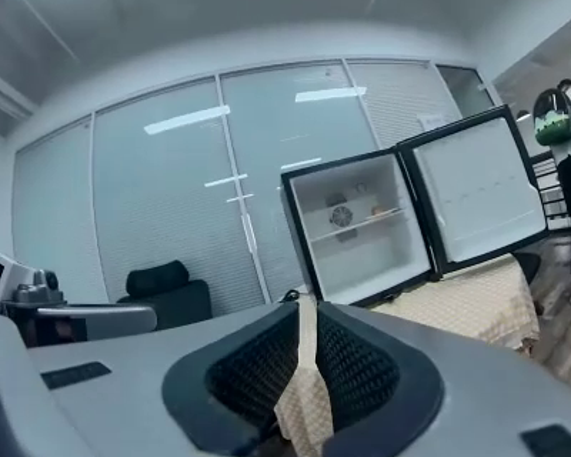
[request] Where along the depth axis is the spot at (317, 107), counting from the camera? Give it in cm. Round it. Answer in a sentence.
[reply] The spot at (317, 107) is at a depth of 150 centimetres.
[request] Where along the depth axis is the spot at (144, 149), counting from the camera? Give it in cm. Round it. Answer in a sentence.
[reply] The spot at (144, 149) is at a depth of 135 centimetres.
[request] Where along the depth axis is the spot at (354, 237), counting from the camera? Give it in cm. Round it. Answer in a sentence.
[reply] The spot at (354, 237) is at a depth of 86 centimetres.
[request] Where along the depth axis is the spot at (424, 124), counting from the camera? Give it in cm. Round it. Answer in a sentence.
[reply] The spot at (424, 124) is at a depth of 156 centimetres.
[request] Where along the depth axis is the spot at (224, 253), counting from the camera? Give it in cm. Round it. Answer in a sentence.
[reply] The spot at (224, 253) is at a depth of 137 centimetres.
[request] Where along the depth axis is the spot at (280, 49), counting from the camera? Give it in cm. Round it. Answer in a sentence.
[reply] The spot at (280, 49) is at a depth of 147 centimetres.
